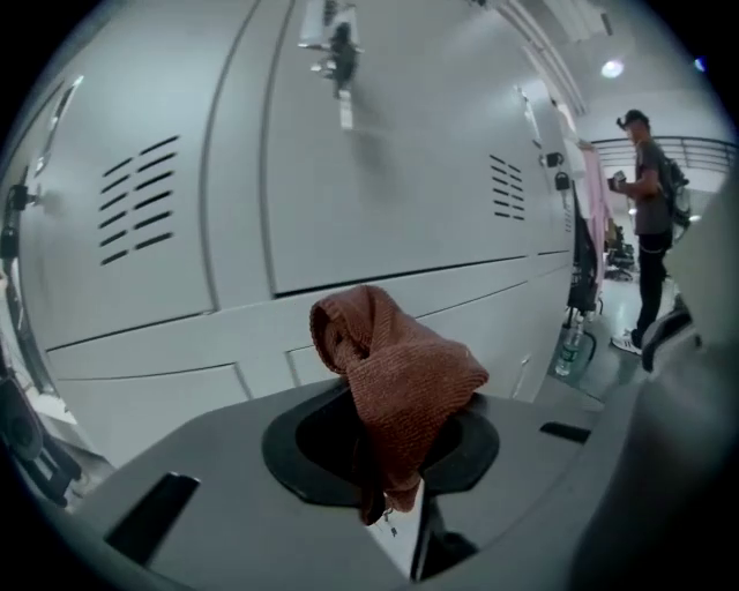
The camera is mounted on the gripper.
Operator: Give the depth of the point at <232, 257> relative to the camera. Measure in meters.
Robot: ~0.079 m.
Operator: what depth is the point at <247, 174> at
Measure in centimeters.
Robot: ~7.2 cm.
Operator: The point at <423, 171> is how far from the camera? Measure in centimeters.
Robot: ~10.4 cm.
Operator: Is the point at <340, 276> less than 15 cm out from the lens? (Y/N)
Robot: Y.
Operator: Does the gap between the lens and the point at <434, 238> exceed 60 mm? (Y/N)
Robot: Y.
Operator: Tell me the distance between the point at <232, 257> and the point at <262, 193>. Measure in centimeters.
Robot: ~3.8 cm.
